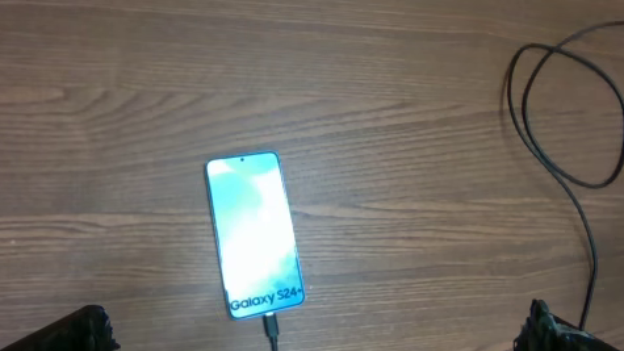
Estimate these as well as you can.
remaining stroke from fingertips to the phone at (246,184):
312 millimeters.
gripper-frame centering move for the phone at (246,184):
76 millimeters to the left, 122 millimeters down.
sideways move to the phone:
76 millimeters to the left.
